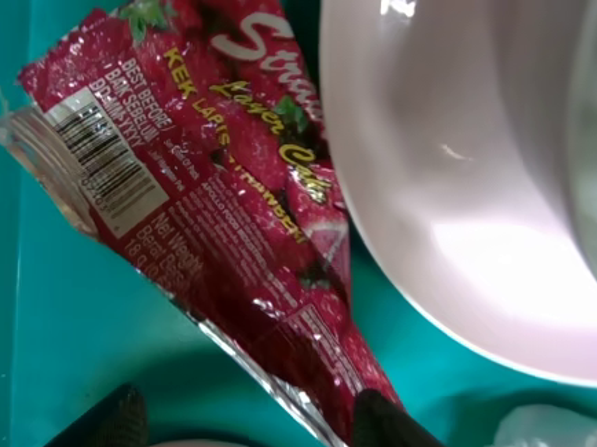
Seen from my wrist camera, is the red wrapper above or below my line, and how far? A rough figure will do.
Should be 5 cm up.
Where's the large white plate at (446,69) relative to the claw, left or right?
Easy: right.
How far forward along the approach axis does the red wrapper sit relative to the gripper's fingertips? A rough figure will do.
Roughly 4 cm ahead of the tips.
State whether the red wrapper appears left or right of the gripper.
My answer: left.
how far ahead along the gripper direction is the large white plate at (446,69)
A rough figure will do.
4 cm forward.
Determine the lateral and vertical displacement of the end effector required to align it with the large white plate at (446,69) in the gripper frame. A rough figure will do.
The gripper should go 5 cm right and 6 cm up.
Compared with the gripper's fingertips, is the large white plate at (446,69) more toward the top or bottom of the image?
The large white plate at (446,69) is nearer the top of the image than the gripper's fingertips.
